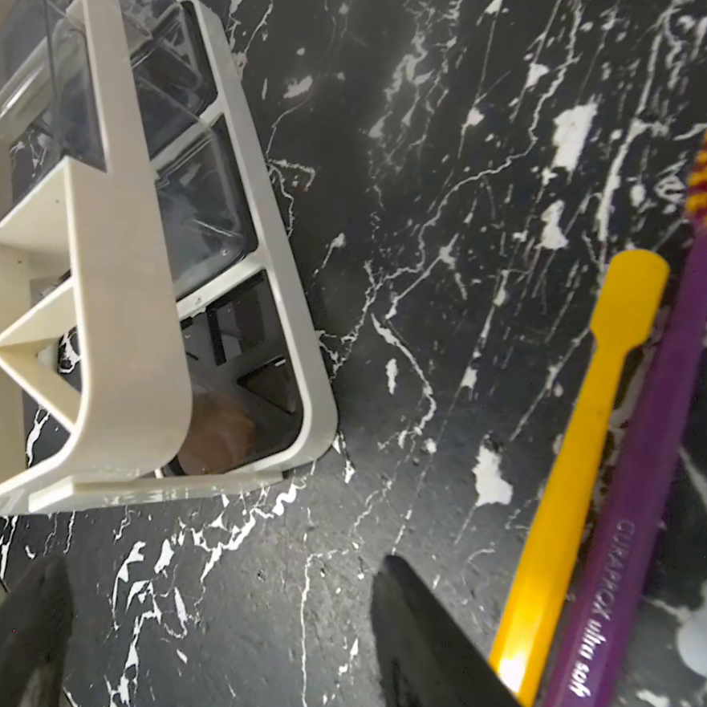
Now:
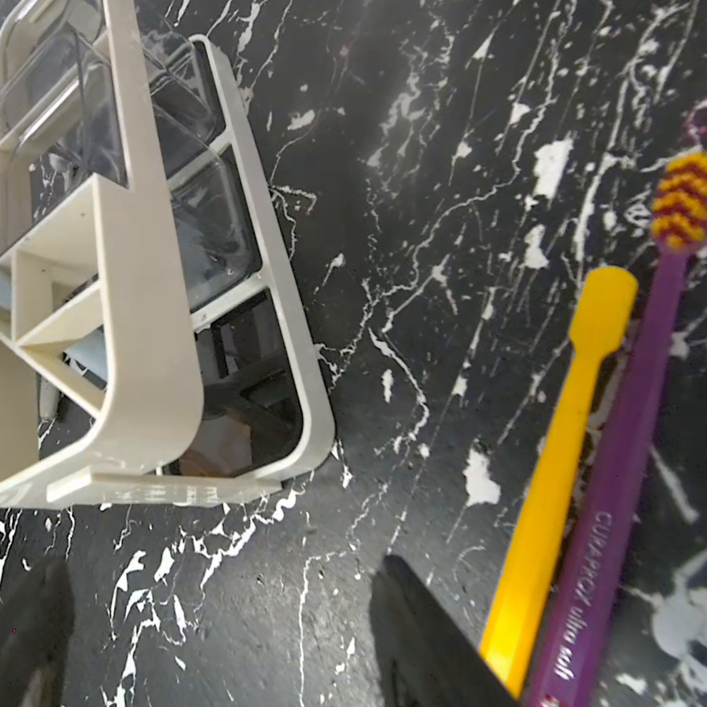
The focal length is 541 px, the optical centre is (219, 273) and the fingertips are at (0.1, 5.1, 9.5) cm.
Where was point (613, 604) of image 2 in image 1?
[634, 617]
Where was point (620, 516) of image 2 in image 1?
[644, 523]
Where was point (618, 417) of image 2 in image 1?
[643, 414]
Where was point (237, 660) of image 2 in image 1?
[238, 655]
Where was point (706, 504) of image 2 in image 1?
out of view
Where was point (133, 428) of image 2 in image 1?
[114, 437]
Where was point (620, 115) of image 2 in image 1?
[652, 74]
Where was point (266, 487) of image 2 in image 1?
[266, 478]
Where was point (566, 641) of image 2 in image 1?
[583, 656]
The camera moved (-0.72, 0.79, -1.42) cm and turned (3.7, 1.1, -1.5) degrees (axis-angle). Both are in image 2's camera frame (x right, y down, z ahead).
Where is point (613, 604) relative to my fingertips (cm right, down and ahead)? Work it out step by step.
In image 1: (634, 617)
Lens distortion: small
Without the rotation = (634, 617) rotated by (-3.7, -1.1, 1.5) degrees = (626, 674)
Parallax in y = 674 - 604 = 70 px
Pixels from centre = 674 - 273 = 401 px
Depth = (focal length * move down - pixels from centre * move ahead) / parallax = (541 * 0.79 - 401 * (-1.42)) / 70 = (427.39 - (-569.42)) / 70 = 996.81 / 70 = 14.2 cm
Right of the camera ~ 10.4 cm
Down from the camera ~ 8.1 cm
From the fingertips = (right, down, depth) - fingertips = (10.4, 8.1, 14.2) - (0.1, 5.1, 9.5) = (10.3, 3.0, 4.7) cm
Between the fingers? no
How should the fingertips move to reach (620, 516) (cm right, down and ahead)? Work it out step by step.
In image 1: (644, 523)
Lens distortion: small
Without the rotation = (644, 523) rotated by (-3.7, -1.1, 1.5) degrees = (634, 574)
Parallax in y = 574 - 516 = 58 px
Pixels from centre = 574 - 273 = 301 px
Depth = (focal length * move down - pixels from centre * move ahead) / parallax = (541 * 0.79 - 301 * (-1.42)) / 58 = (427.39 - (-427.42)) / 58 = 854.81 / 58 = 14.7 cm
Right of the camera ~ 11.0 cm
Down from the camera ~ 6.2 cm
From the fingertips = (right, down, depth) - fingertips = (11.0, 6.2, 14.7) - (0.1, 5.1, 9.5) = (10.9, 1.1, 5.2) cm
Between the fingers? no
